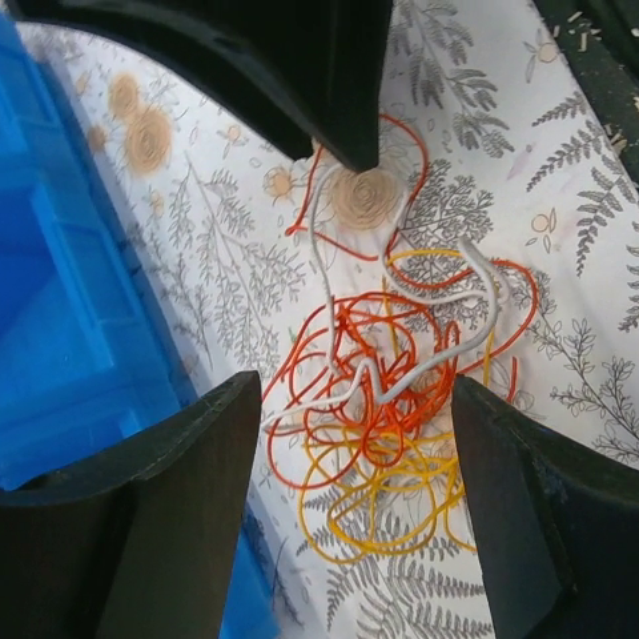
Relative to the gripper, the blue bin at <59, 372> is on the left.
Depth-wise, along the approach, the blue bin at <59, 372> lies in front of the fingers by 14.2 centimeters.
